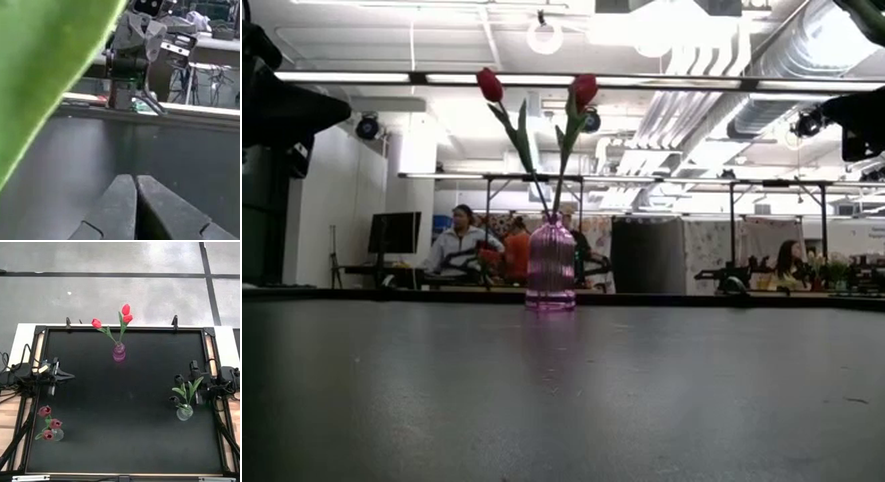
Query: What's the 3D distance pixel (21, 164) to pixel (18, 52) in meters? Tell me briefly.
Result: They're about 0.492 m apart.
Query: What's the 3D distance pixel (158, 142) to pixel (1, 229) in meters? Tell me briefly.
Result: They're about 0.357 m apart.
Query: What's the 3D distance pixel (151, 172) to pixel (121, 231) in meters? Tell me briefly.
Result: They're about 0.487 m apart.
